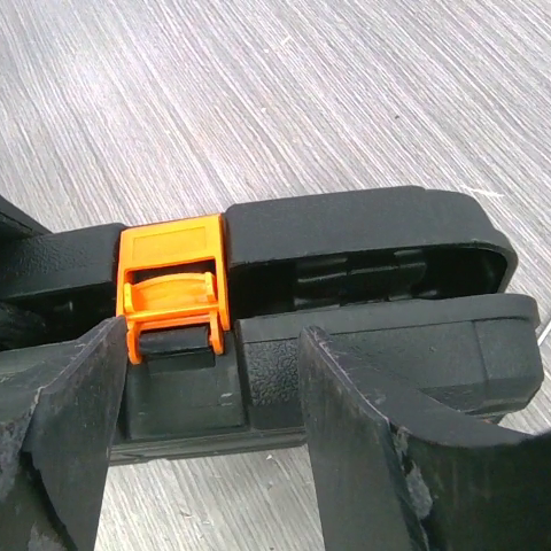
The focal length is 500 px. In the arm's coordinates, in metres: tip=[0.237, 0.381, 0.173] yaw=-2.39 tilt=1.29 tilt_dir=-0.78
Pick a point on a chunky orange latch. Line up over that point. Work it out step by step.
Chunky orange latch: at (172, 282)
Going straight down, the gripper lands at: (216, 345)
Gap right in the image ~ -0.015 m
Gap up in the image ~ 0.022 m
Image right, in the arm's axes = (cos(yaw), sin(yaw)) = (cos(-2.39), sin(-2.39)) = (-0.731, -0.683)
Image up, in the arm's axes = (-sin(yaw), cos(yaw)) = (0.683, -0.731)
Move = gap right * image right + gap up * image up = -0.015 * (-0.731, -0.683) + 0.022 * (0.683, -0.731) = (0.026, -0.006) m
Goal = tip + move = (0.237, 0.381) + (0.026, -0.006) = (0.263, 0.375) m
Distance to move = sqrt(0.026**2 + (-0.006)**2) = 0.027 m
Lined up before moving (within 0.02 m)? 0.027 >= 0.02, so no
